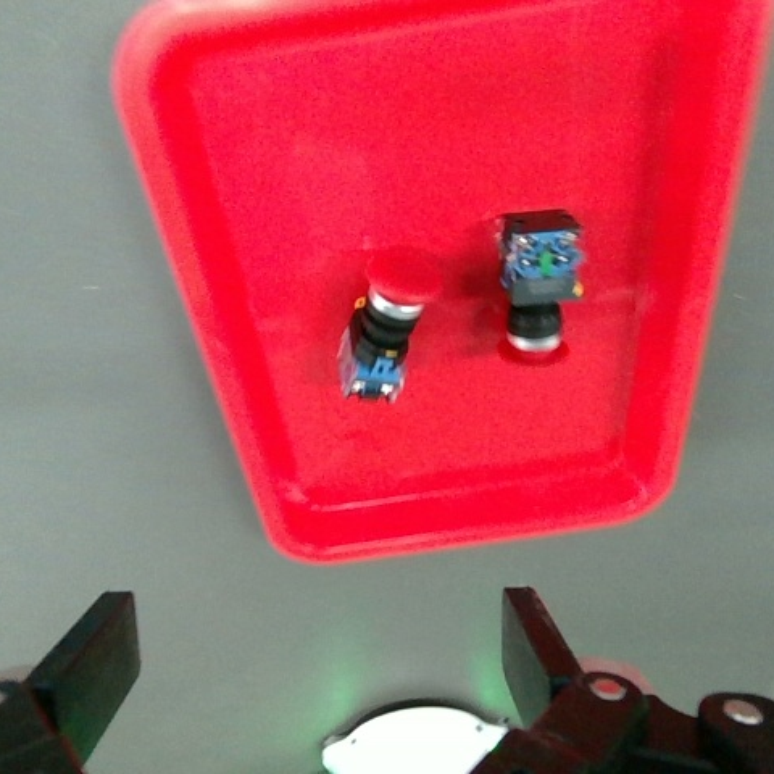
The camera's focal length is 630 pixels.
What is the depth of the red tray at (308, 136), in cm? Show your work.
Real size ~ 26.8 cm
Edges: (178, 280), (716, 280)
Apparent size = 716 - 178 = 538 px
Depth = focal length * real size / apparent size = 630 * 26.8 / 538 = 31.4 cm
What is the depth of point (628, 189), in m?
0.314
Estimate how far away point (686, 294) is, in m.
0.322
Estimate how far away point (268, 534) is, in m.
0.404
